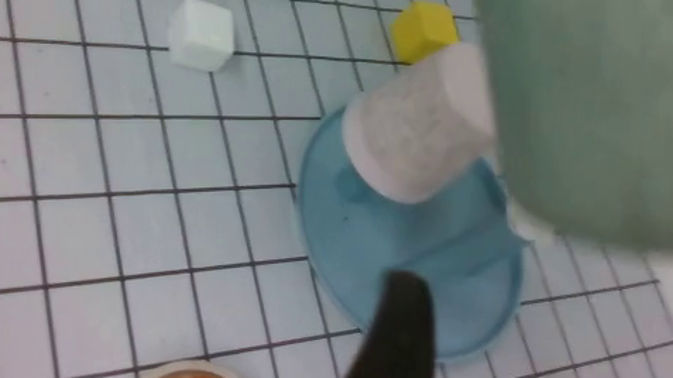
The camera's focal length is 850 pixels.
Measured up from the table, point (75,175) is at 0.000m.
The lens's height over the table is 0.437m.
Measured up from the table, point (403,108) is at 0.113m.
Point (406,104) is 0.117m above the table.
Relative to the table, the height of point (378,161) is 0.079m.
